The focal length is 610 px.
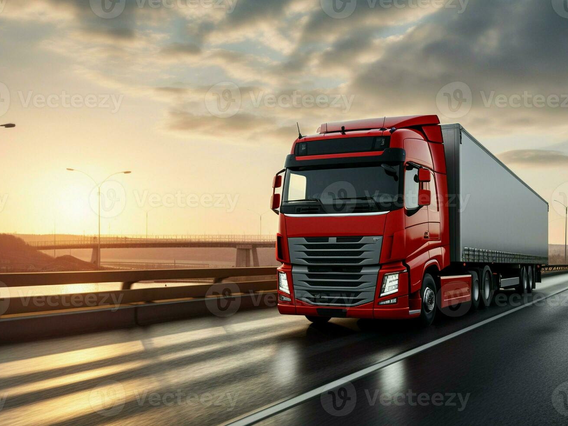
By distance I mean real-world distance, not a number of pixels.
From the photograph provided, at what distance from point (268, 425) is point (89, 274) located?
8.06 meters

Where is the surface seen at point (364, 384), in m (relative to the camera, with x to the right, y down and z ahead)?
(0.86, 1.82, 6.49)

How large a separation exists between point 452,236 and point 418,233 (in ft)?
6.27

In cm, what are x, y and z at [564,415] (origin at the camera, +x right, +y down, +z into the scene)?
(245, 177, 525)

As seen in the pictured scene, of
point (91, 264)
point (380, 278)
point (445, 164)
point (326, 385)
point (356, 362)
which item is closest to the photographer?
point (326, 385)

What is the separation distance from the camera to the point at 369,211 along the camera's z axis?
1022 centimetres

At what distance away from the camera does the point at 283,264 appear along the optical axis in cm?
1108

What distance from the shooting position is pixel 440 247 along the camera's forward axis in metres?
11.8

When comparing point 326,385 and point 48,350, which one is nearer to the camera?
point 326,385

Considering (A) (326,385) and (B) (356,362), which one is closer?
(A) (326,385)

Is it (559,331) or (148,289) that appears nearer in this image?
(559,331)

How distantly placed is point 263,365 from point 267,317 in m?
5.89

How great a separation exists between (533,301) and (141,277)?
11.7m

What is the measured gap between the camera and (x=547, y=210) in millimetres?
27589

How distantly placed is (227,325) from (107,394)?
5.80 m

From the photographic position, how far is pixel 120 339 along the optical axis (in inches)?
391

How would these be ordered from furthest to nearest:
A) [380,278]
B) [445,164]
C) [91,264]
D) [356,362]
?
[91,264]
[445,164]
[380,278]
[356,362]

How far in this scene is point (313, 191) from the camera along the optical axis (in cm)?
1094

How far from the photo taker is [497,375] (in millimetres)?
6967

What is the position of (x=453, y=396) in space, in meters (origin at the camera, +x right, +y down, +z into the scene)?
(1.66, 1.80, 5.96)

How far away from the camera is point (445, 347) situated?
8996mm

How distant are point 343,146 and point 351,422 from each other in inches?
263

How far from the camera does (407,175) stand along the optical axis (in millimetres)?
10557
